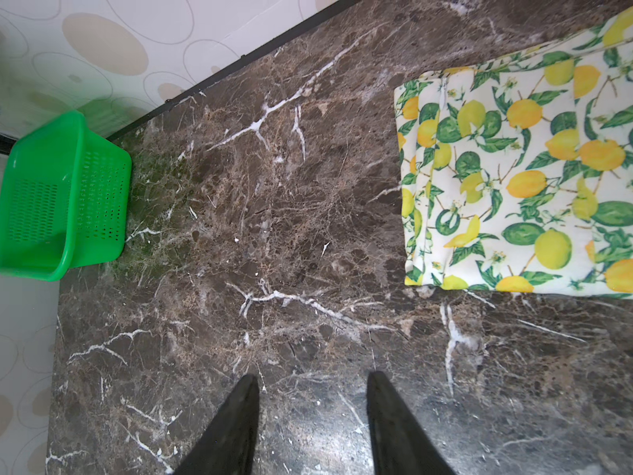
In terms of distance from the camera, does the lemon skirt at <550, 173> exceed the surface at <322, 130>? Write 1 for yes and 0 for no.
0
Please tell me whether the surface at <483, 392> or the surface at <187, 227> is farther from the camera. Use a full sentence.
Of the surface at <483, 392> and the surface at <187, 227>, the more remote from the camera is the surface at <187, 227>.
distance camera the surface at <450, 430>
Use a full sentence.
Measured from the camera, the surface at <450, 430> is 226 mm away.
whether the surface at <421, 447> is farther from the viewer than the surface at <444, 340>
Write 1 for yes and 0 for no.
0
